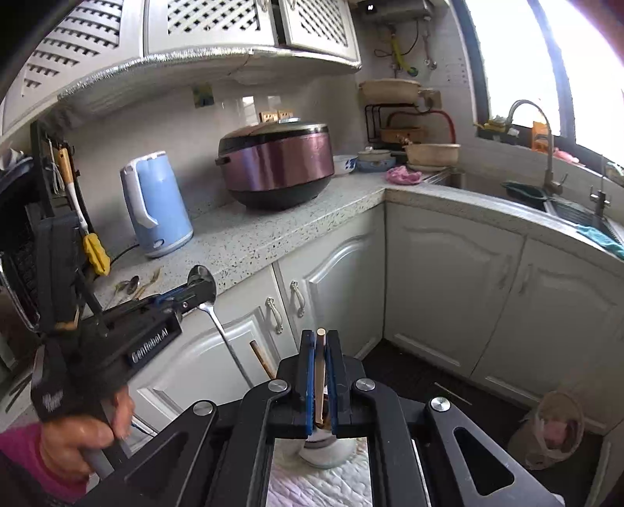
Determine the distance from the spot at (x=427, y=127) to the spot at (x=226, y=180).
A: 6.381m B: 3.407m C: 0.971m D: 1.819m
C
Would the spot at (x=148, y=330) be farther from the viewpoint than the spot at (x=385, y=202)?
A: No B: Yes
A
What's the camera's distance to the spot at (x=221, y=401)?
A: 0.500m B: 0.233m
A
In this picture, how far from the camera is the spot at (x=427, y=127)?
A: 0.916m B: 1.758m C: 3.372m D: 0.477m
A
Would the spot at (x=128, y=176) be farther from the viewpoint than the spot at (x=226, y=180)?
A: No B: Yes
A
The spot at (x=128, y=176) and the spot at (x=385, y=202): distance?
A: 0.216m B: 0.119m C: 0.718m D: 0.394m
C
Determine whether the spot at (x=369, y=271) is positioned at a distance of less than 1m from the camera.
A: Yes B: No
A
